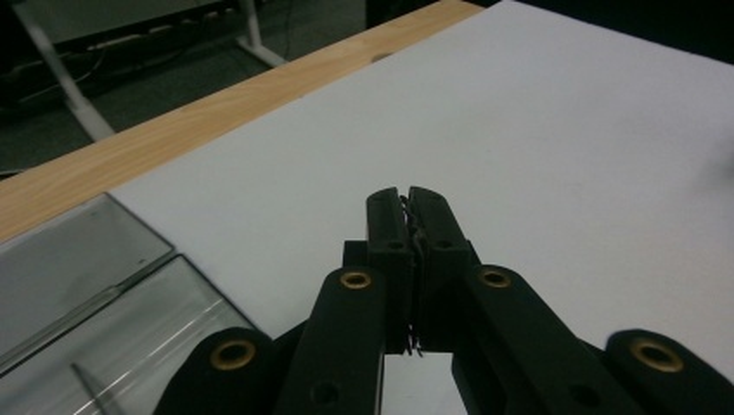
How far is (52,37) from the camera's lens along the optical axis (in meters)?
1.240

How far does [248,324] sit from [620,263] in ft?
0.770

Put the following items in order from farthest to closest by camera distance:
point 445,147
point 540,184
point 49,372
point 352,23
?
point 352,23, point 445,147, point 540,184, point 49,372

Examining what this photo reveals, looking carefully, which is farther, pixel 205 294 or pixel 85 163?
pixel 85 163

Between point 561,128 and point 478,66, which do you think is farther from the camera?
point 478,66

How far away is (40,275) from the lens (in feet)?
0.723

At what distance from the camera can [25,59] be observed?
131.9cm

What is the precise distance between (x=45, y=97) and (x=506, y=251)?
186.4 cm

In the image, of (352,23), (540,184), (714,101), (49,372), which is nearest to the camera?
(49,372)

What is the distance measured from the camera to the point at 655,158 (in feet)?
1.040

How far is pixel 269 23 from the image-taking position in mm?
1887

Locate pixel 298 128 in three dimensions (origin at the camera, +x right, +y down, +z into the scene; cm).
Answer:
(-6.0, -7.0, 33.0)

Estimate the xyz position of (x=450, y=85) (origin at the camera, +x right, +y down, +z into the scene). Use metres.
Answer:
(0.087, -0.127, 0.389)

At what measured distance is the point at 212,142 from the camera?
1.029 ft

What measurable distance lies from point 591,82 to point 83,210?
1.573 feet

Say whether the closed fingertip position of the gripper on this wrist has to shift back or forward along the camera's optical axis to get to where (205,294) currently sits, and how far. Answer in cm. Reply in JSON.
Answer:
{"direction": "forward", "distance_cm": 10.4}

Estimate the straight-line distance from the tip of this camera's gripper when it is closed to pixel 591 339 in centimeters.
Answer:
16.1

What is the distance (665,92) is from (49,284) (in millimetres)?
552

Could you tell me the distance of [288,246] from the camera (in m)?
0.244

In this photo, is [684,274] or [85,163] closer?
[684,274]

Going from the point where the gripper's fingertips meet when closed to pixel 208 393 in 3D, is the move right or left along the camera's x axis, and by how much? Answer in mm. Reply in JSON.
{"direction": "left", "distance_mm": 31}

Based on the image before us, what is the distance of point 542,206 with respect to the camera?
0.901 ft

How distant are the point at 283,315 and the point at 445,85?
288 mm

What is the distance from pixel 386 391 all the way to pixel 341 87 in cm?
28.9

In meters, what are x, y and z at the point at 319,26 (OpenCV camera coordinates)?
(-0.239, -0.908, 1.874)

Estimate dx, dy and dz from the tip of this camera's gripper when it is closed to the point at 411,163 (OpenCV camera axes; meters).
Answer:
(0.026, -0.043, 0.190)

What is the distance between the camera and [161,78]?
152.1cm
